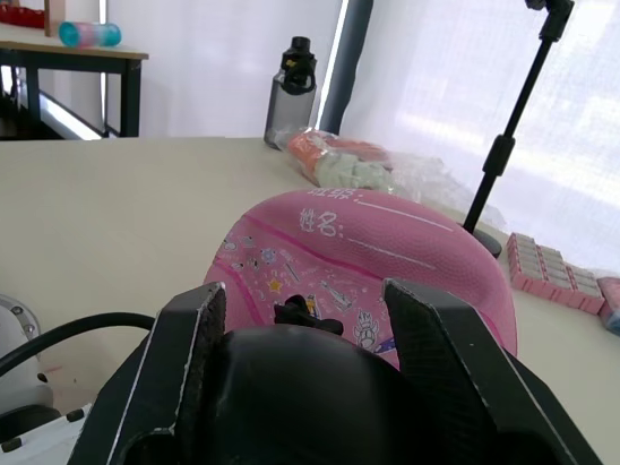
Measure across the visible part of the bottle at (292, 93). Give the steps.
Real span ≈ 17.6 cm
Endpoints: (286, 129), (302, 37)
Span in pixels = √((302 − 286)² + (129 − 37)²) = 93 px
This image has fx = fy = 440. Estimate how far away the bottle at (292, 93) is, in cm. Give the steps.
Distance from the camera = focal length × real span / span in pixels = 440 × 17.6 / 93 = 83.3 cm
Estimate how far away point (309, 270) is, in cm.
28.2
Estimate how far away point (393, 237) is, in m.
0.251
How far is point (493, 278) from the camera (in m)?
0.218
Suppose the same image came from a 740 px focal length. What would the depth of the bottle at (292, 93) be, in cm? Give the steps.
Distance from the camera = focal length × real span / span in pixels = 740 × 17.6 / 93 = 140.0 cm
